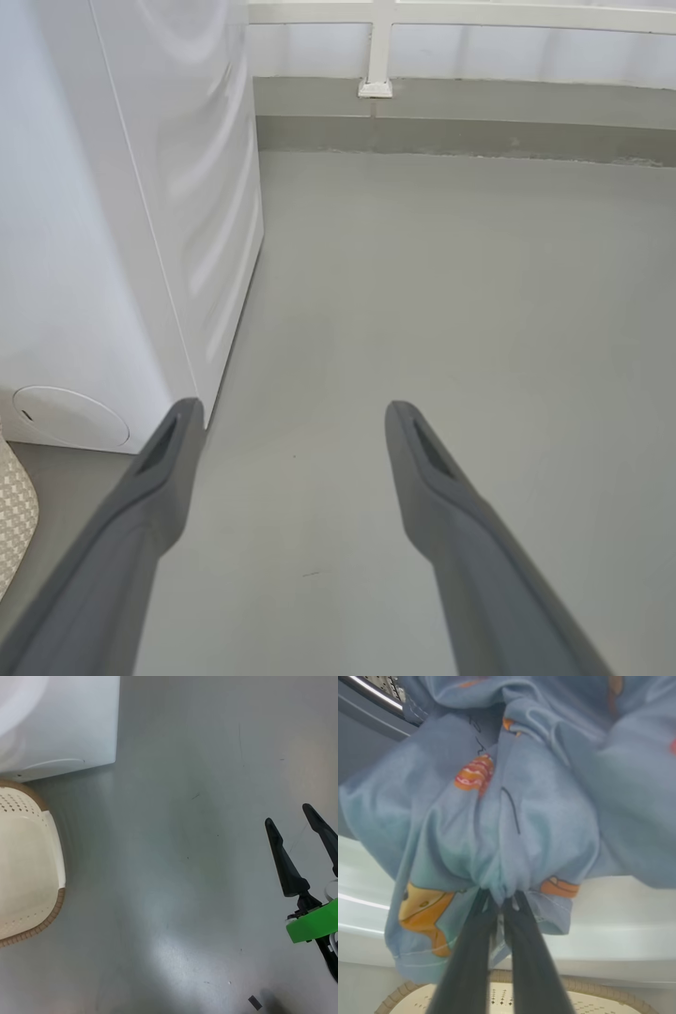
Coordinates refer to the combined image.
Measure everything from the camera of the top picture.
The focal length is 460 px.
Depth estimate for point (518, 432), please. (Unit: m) 0.453 m
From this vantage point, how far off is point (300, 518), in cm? 38.7 cm
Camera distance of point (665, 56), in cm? 87.9 cm
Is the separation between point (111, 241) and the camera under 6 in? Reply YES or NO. NO
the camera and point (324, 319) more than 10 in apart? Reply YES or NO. YES
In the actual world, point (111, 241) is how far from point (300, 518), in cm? 27.1 cm
